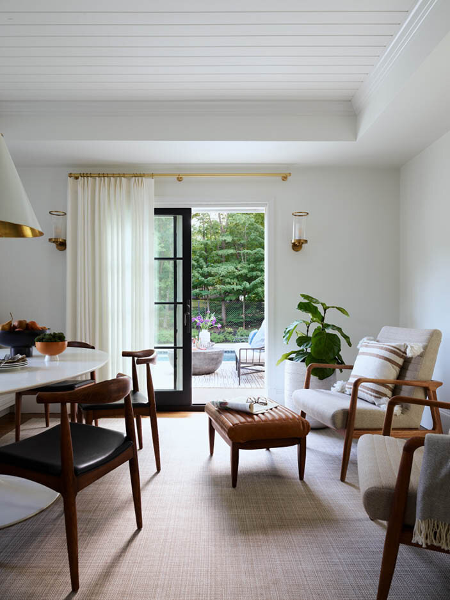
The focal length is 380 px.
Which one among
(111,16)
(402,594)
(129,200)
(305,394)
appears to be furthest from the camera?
(129,200)

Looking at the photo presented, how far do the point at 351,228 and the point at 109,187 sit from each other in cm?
244

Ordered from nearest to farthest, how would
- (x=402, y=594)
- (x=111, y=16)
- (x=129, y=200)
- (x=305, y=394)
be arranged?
(x=402, y=594) → (x=111, y=16) → (x=305, y=394) → (x=129, y=200)

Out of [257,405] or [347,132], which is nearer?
[257,405]

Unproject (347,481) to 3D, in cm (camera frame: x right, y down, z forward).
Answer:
(76, 112, 238)

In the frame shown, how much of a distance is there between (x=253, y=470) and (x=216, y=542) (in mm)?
780

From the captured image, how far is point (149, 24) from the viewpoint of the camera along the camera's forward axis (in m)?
2.23

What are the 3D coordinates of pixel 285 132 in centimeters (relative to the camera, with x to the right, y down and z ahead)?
(51, -139, 320)

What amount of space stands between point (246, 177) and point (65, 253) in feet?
6.49

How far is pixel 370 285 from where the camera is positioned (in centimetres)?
387

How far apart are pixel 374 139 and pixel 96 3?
2232 mm

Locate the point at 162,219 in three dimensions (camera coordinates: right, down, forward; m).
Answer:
(-0.64, -0.83, 3.96)

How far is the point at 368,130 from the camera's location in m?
3.01

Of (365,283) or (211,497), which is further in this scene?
(365,283)

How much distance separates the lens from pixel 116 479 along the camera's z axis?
2.41m

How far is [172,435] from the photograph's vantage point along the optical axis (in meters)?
3.17

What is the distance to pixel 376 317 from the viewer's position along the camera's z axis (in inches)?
152

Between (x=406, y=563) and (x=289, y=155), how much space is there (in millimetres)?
3135

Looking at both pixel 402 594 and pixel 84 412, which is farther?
pixel 84 412

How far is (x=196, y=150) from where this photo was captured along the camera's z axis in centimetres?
343

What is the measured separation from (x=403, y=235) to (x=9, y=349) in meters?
3.65

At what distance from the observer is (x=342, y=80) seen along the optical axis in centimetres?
282

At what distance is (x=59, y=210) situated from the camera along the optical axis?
12.6ft
